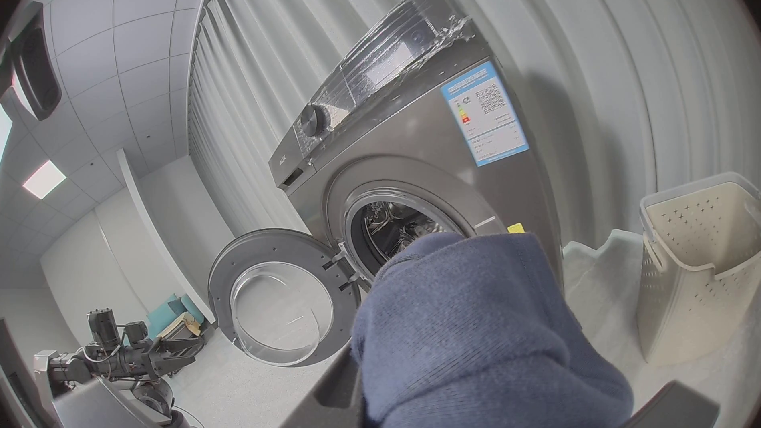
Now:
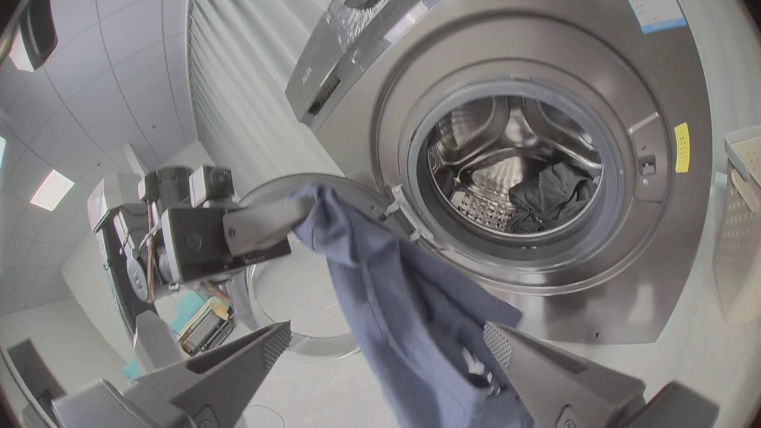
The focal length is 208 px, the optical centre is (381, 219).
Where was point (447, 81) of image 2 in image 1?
[362, 187]
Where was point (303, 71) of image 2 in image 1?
[280, 157]
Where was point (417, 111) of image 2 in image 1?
[348, 200]
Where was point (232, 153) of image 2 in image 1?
[220, 174]
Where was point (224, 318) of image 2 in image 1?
[196, 334]
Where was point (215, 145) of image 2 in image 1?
[205, 163]
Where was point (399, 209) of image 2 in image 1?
[343, 258]
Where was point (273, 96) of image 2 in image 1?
[263, 134]
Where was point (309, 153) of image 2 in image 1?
hidden
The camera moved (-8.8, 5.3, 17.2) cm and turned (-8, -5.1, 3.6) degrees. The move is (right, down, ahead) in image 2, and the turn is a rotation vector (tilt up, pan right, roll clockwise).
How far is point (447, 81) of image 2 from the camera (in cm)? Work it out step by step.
Match in image 1: (362, 187)
Lens distortion: too large to triangulate
Estimated depth ~ 21.9 cm
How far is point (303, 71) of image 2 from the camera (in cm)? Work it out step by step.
Match in image 1: (280, 157)
Lens distortion: too large to triangulate
Estimated depth ~ 31.2 cm
